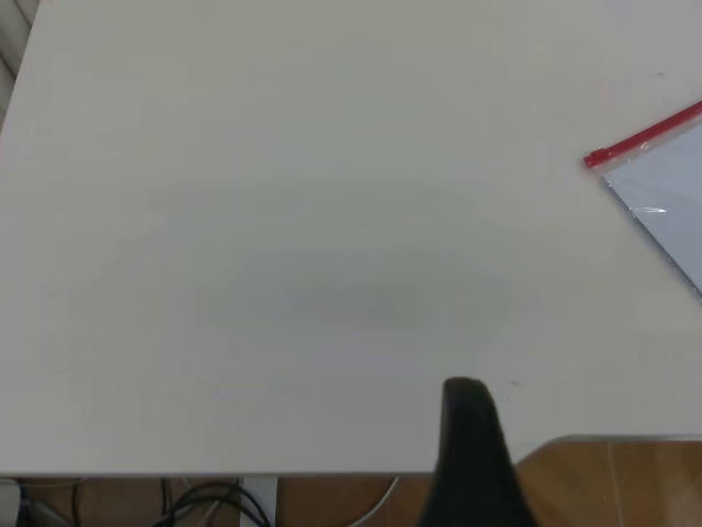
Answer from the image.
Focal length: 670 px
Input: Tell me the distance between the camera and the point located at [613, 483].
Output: About 129.1 cm
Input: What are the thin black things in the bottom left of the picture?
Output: Black cables.
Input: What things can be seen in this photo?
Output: A white table, a clear zip pouch, cables, a brown floor and a black gripper finger.
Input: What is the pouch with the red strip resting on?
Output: It is resting on the white tabletop.
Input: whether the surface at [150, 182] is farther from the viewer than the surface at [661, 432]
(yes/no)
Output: Yes
